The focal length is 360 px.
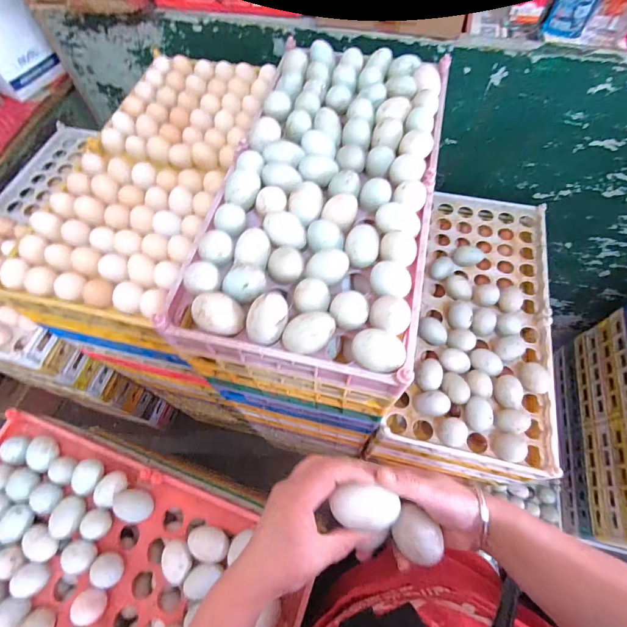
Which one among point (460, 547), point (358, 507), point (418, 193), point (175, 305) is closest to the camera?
point (358, 507)

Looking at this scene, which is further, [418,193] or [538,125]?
[538,125]

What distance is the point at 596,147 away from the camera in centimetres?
70.4

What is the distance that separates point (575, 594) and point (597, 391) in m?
0.92

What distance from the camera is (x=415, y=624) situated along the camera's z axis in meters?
0.28

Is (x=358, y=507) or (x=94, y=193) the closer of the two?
(x=358, y=507)

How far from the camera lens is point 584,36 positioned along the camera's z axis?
65.3cm

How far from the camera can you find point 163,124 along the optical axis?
65.2cm

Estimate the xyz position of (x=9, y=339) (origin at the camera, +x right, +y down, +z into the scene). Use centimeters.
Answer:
(-57.0, 4.9, 67.6)

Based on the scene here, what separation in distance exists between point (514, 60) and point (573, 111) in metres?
0.15

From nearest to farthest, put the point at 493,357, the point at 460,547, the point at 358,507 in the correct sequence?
the point at 358,507, the point at 460,547, the point at 493,357

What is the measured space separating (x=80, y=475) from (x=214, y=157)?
1.846 feet

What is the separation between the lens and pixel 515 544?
0.32 meters

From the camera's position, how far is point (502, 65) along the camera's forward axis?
637 mm

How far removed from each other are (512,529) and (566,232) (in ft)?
2.70

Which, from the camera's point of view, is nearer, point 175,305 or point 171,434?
point 175,305

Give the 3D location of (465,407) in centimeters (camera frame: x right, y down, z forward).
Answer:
(26.9, 16.6, 64.0)

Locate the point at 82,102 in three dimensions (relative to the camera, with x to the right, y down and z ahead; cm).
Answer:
(-64.1, -58.5, 100.2)

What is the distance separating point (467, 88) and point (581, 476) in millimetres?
1040

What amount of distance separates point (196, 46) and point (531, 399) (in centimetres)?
97.7

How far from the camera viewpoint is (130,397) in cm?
103.6

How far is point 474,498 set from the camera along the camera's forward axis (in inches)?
13.01

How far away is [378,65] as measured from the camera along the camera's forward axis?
1.977 ft
